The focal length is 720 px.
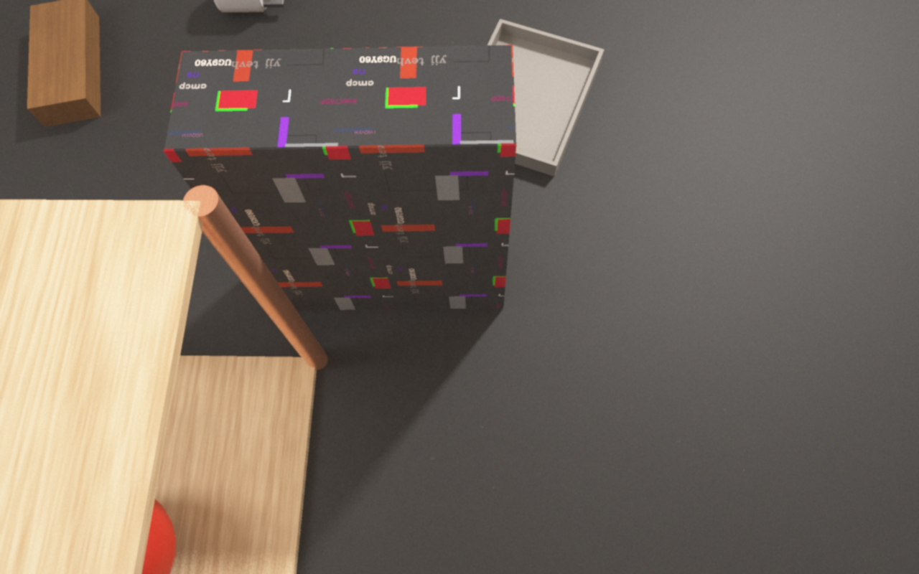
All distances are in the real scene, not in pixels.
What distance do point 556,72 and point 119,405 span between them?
1.507 ft

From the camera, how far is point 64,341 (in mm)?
285

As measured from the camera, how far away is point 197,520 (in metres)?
0.479

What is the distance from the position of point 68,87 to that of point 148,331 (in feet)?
1.345

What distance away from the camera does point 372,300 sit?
0.521m

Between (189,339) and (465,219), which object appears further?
(189,339)

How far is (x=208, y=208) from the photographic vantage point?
0.306 metres

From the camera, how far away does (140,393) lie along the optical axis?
27.6cm

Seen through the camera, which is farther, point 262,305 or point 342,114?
point 262,305

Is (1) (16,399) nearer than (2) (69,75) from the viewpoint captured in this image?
Yes

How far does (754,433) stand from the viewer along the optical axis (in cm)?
49.6

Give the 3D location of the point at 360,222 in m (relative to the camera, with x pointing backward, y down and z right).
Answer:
(-0.409, -0.036, -0.056)

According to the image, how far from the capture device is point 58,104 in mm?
590

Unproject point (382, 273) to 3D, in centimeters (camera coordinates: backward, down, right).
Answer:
(-47.5, -0.9, -5.1)

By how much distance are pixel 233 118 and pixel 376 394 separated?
0.236m

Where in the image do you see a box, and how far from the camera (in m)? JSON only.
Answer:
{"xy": [359, 168], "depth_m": 0.355}

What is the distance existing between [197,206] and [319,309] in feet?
0.781

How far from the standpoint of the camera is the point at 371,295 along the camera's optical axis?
51.2 centimetres
